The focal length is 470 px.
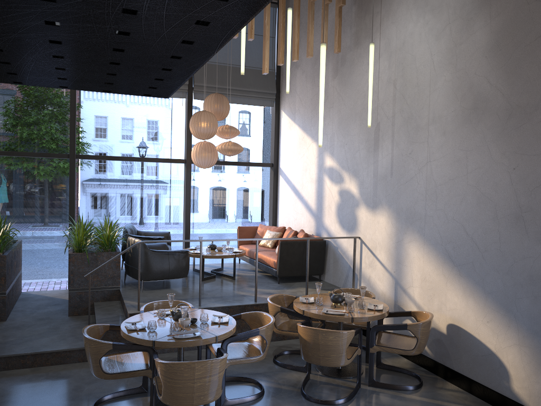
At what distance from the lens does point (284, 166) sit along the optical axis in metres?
9.43

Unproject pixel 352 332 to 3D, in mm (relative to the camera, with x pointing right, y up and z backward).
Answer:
(791, -1250, -4514)

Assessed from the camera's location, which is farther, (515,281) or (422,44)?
(422,44)

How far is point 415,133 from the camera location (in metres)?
5.74

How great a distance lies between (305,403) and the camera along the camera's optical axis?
456 cm

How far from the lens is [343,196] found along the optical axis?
7.31 metres

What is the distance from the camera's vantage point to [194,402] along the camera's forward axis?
362cm

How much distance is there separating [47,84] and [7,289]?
6486 mm

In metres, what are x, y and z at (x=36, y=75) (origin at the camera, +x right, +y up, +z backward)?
(-0.45, 0.25, -0.91)

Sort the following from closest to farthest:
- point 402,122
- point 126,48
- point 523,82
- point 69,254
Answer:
point 126,48 → point 523,82 → point 402,122 → point 69,254

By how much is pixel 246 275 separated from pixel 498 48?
521cm

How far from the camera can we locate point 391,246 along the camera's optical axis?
6155 millimetres

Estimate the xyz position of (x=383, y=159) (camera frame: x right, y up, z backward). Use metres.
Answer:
(1.53, 0.59, -6.35)

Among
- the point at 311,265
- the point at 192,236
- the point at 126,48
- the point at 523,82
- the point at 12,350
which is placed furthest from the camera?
the point at 192,236

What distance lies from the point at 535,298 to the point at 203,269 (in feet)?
15.8

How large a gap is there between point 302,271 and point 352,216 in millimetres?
1279

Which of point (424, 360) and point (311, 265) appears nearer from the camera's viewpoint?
point (424, 360)

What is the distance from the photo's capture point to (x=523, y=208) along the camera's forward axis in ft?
14.2

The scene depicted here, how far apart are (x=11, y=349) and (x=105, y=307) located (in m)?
1.36

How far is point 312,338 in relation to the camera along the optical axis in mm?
4491

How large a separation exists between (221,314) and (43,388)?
192 centimetres

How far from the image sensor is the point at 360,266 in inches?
269

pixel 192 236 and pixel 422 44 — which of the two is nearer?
pixel 422 44
